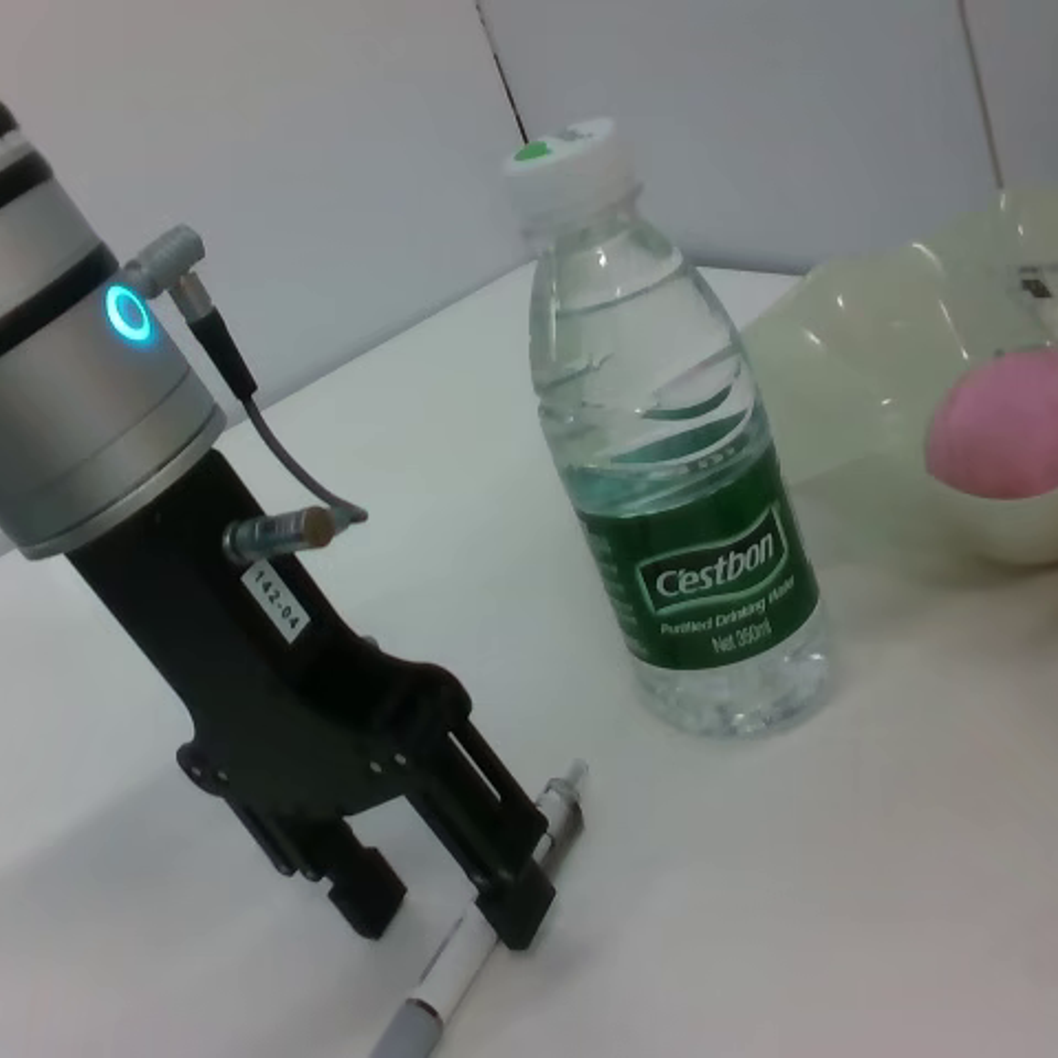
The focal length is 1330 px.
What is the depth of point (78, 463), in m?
0.278
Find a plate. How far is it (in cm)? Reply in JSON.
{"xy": [937, 353], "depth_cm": 51.7}
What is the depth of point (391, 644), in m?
0.525
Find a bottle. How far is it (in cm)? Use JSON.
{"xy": [668, 441], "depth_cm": 34.8}
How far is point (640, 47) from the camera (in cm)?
71.5
